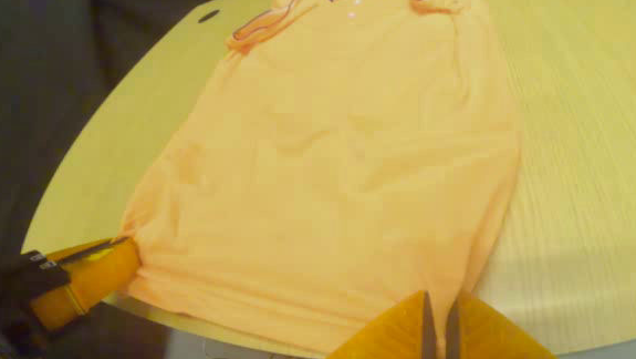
I'm checking: the spot at <279, 12> further than 20 centimeters from the camera?
Yes
What's the depth to the spot at <520, 315> in cm? Just the number.
13.8
Compared with the spot at <487, 125>, is the spot at <315, 129> farther from the camera?
Yes
What distance separates the spot at <300, 206> from the camera in cm? Just the number.
23.4
